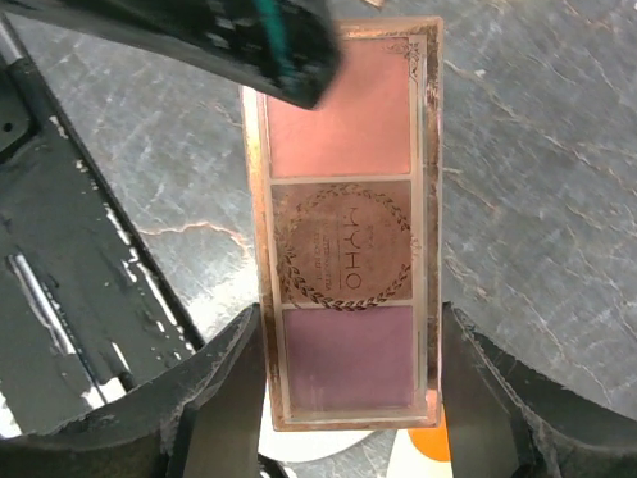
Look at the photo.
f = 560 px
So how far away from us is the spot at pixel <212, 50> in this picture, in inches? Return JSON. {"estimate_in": 3.7}
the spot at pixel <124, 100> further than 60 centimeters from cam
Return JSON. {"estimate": false}
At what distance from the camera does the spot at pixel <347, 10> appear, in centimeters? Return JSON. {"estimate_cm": 32.3}
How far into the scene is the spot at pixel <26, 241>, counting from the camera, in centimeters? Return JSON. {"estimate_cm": 35.0}
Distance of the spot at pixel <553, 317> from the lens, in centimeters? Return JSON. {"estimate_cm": 27.5}
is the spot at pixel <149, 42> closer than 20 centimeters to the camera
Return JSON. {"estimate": true}
